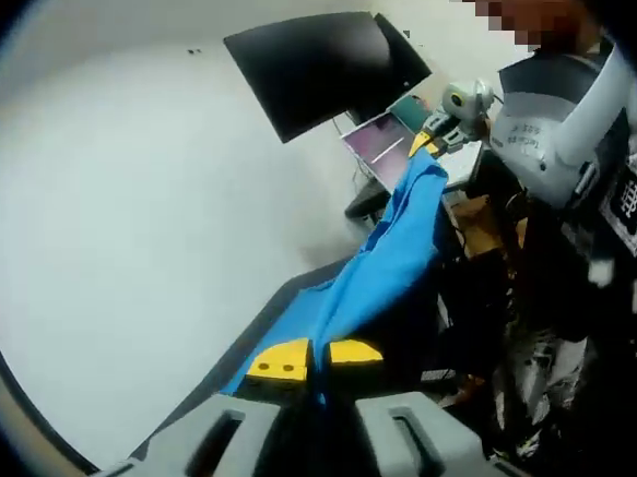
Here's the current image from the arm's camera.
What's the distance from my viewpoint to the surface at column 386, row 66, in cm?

65.8 cm.

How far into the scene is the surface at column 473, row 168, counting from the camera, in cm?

47.4 cm.

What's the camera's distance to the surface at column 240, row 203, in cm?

101.0 cm.

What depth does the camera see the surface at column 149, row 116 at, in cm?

76.1 cm.

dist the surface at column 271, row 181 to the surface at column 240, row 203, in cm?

24.8 cm.

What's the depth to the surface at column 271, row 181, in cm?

118.4 cm.

